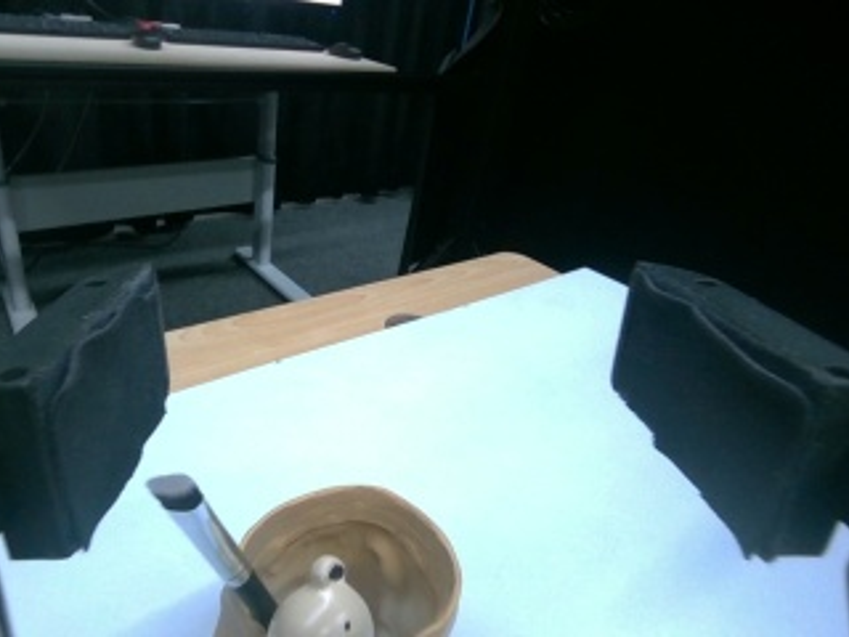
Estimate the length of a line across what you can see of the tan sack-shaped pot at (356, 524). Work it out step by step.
Real size ≈ 7.1 cm
Opposite edges: (264, 519), (461, 592)
Size in the image = √((461 - 264)² + (592 - 519)²) = 210 px
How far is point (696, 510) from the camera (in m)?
0.342
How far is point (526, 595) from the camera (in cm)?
27.8
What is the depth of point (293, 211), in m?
2.591
